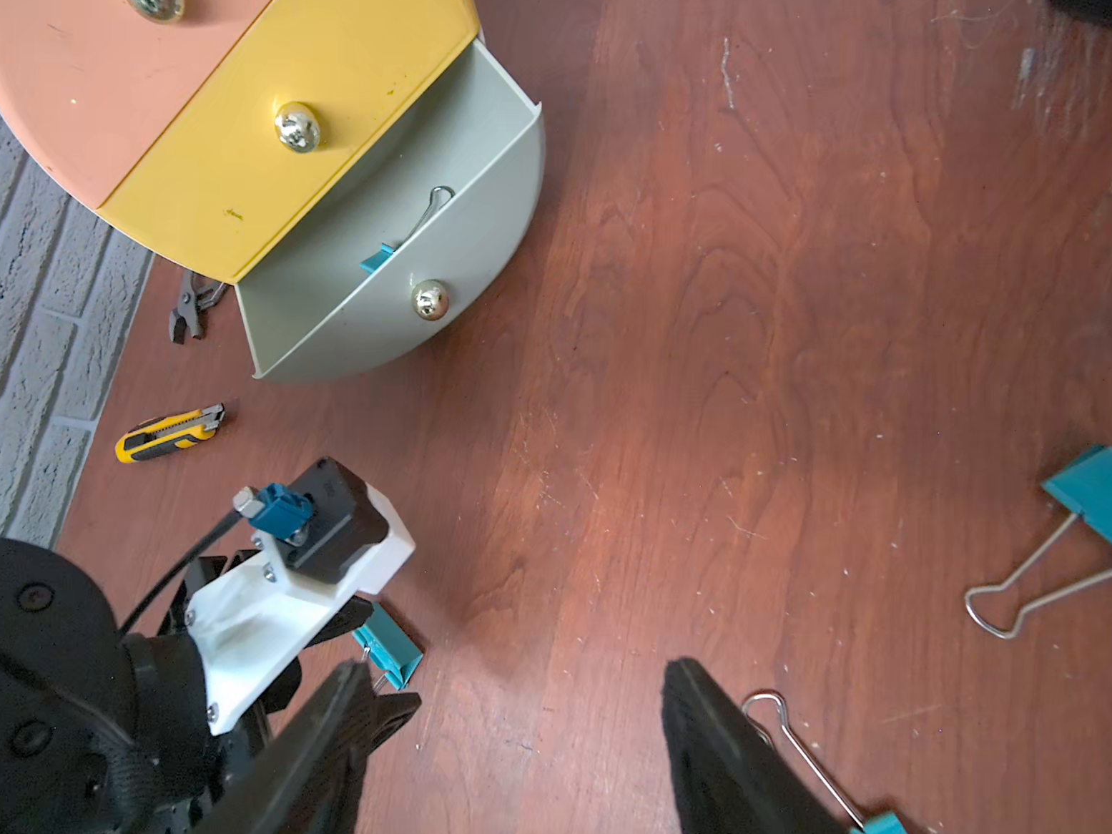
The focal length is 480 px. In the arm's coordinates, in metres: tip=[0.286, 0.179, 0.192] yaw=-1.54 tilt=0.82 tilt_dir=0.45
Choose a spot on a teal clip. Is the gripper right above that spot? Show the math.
Teal clip: pixel (382, 640)
Where the gripper would land: (663, 609)
Gap right in the picture ≈ -0.174 m
Gap up in the picture ≈ -0.024 m
Picture right, in the arm's axes = (cos(yaw), sin(yaw)) = (cos(-1.54), sin(-1.54)) = (0.031, -1.000)
Picture up, in the arm's axes = (-sin(yaw), cos(yaw)) = (1.000, 0.031)
Move = gap right · picture right + gap up · picture up = -0.174 · (0.031, -1.000) + (-0.024) · (1.000, 0.031) = (-0.029, 0.173) m
Goal = tip + move = (0.286, 0.179) + (-0.029, 0.173) = (0.257, 0.352) m
Distance to move = √((-0.029)² + 0.173²) = 0.175 m
Lined up (within 0.02 m)? 0.175 ≥ 0.02, so no
